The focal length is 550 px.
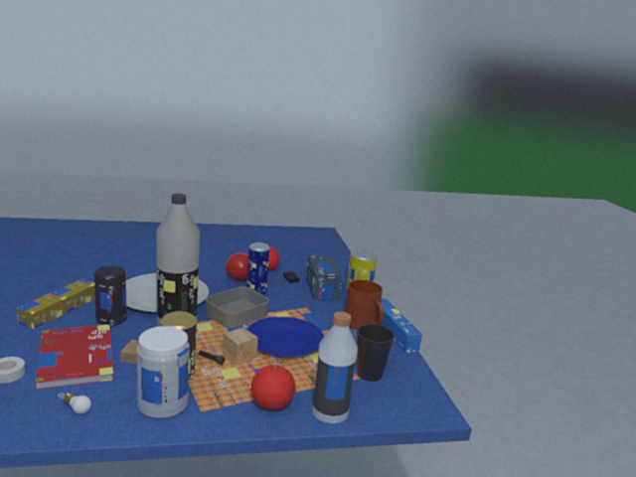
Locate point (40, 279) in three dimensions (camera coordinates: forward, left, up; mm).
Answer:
(1404, 706, -105)

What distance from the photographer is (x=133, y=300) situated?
52.40 inches

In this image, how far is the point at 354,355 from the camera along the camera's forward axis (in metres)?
0.955

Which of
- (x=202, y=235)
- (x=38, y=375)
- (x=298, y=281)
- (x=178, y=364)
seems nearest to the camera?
(x=178, y=364)

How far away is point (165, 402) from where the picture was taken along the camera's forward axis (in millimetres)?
937

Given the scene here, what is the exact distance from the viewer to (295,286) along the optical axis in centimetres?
151.8

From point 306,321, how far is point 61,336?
20.80 inches

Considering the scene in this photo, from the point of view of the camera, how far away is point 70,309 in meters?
1.266

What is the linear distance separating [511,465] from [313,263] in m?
1.190

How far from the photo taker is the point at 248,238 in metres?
1.847

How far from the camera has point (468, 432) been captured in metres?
1.013

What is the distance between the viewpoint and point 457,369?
2631mm

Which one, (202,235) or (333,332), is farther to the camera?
(202,235)

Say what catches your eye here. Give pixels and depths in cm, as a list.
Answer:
- book [75,357]: 107.3 cm
- bottle [177,260]: 114.1 cm
- tray [237,304]: 137.5 cm
- box [323,277]: 143.0 cm

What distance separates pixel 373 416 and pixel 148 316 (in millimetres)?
581

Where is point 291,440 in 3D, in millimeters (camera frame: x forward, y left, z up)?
(940, 45, -344)

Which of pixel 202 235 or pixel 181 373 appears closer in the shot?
pixel 181 373

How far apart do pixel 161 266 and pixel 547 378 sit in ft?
7.020
